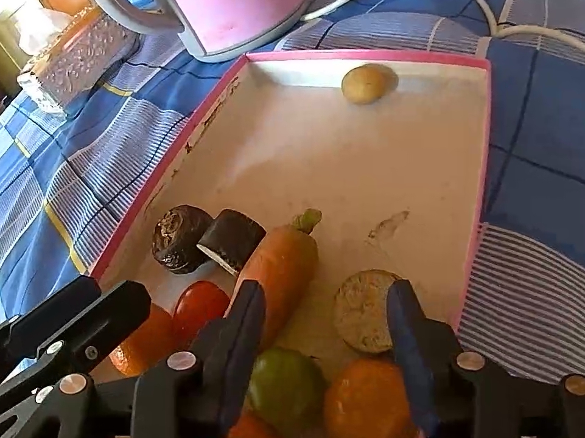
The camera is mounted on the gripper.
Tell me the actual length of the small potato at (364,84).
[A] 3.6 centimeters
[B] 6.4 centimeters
A
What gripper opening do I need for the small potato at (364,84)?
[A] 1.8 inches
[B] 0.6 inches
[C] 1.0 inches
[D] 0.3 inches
C
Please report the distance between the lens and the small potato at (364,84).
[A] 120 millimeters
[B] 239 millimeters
B
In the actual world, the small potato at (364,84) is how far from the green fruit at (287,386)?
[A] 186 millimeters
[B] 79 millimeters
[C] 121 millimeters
A
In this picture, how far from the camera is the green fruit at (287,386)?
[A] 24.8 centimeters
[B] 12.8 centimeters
B
